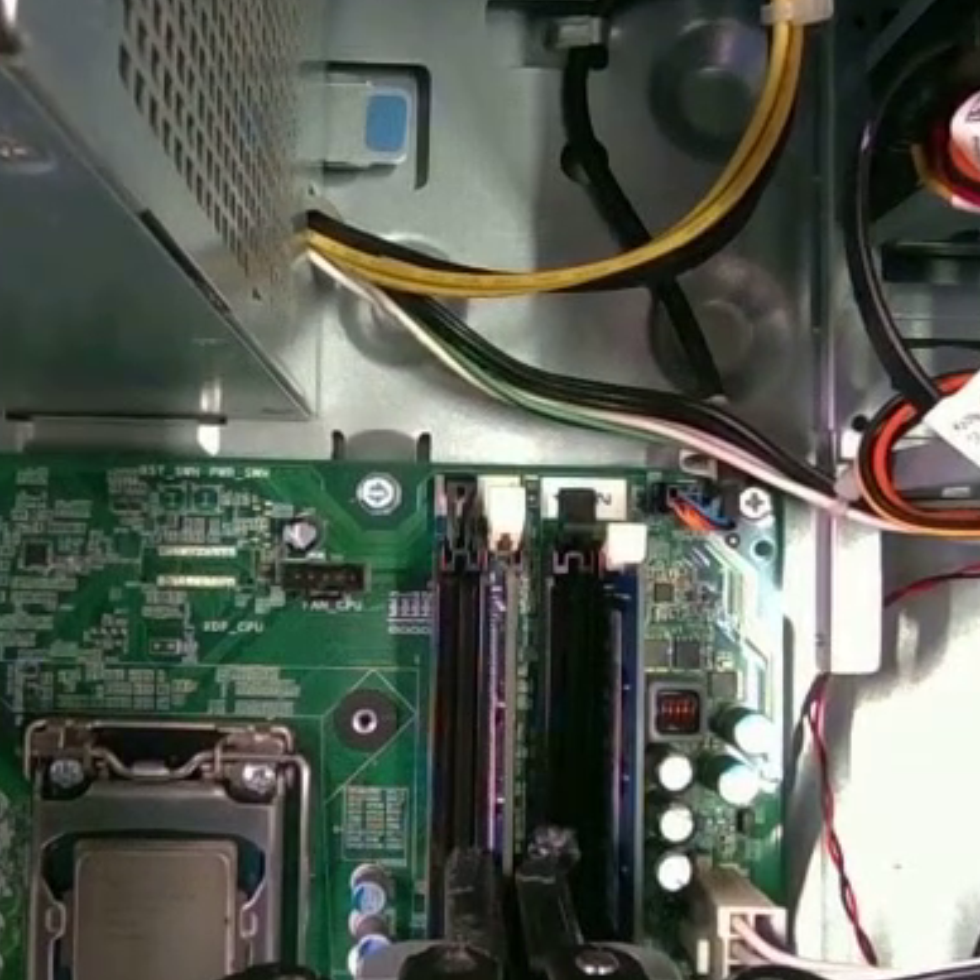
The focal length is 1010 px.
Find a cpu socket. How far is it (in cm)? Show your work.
Position in the image: (155, 895)
Endpoints: (31, 890), (309, 890)
Apparent span = 309 - 31 = 278 px
Real span ≈ 5.1 cm
Distance from the camera = focal length * real span / apparent span = 1010 * 5.1 / 278 = 18.5 cm
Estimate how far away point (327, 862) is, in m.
0.19
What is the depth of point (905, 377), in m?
0.14
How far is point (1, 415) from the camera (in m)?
0.20
